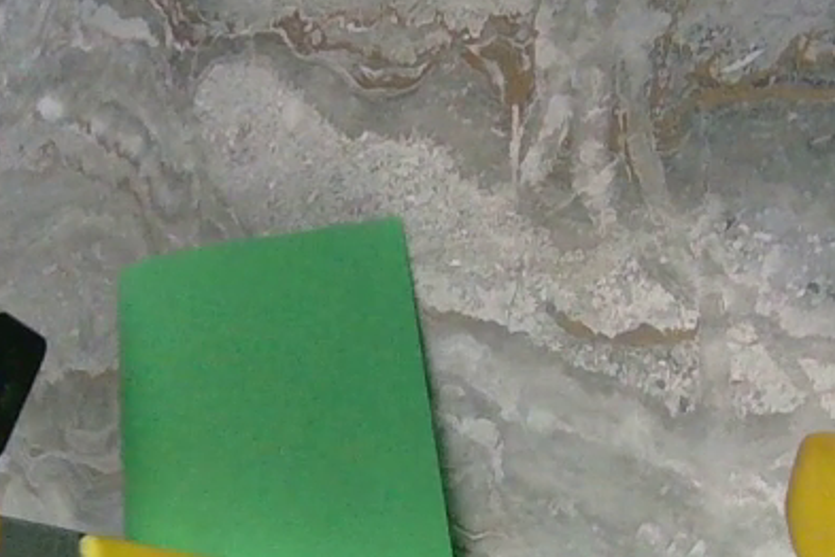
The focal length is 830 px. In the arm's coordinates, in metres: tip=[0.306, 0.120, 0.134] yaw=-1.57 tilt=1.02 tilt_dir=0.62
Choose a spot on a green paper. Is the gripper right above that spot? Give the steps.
Green paper: at (275, 358)
Spot straight below the gripper: (773, 455)
Error right in the picture ≈ -0.144 m
Error up in the picture ≈ 0.031 m
Picture right, in the arm's axes = (cos(yaw), sin(yaw)) = (cos(-1.57), sin(-1.57)) = (0.001, -1.000)
Picture up, in the arm's axes = (-sin(yaw), cos(yaw)) = (1.000, 0.001)
Move = error right * picture right + error up * picture up = -0.144 * (0.001, -1.000) + 0.031 * (1.000, 0.001) = (0.031, 0.144) m
New position = tip + move = (0.306, 0.120) + (0.031, 0.144) = (0.337, 0.264) m
Length of the move = sqrt(0.031^2 + 0.144^2) = 0.147 m
Lined up (within 0.02 m)? 0.147 >= 0.02, so no
